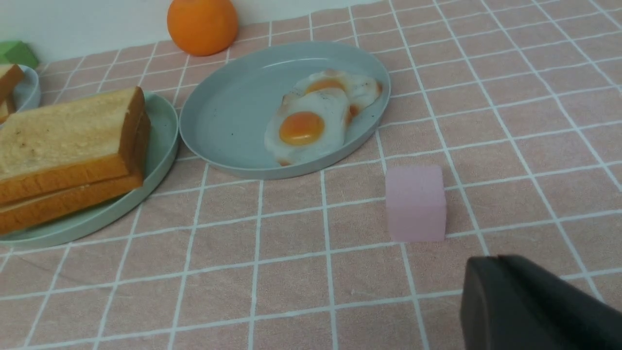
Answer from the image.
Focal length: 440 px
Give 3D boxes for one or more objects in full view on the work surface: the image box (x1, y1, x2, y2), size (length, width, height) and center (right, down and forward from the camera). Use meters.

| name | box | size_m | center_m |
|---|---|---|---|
| pink block | [385, 165, 447, 242] | [0.033, 0.033, 0.035] | [0.065, 0.020, 0.275] |

